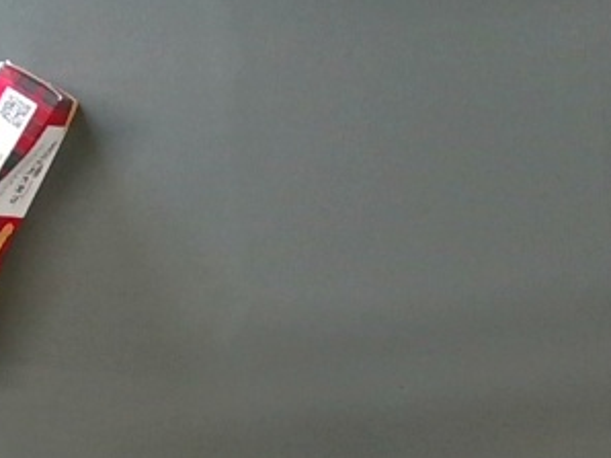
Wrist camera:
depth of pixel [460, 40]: 572 mm
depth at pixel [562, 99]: 587 mm
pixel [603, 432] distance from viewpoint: 613 mm
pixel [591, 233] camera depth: 599 mm
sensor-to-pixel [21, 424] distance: 542 mm
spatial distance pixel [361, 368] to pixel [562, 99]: 229 mm
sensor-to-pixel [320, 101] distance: 559 mm
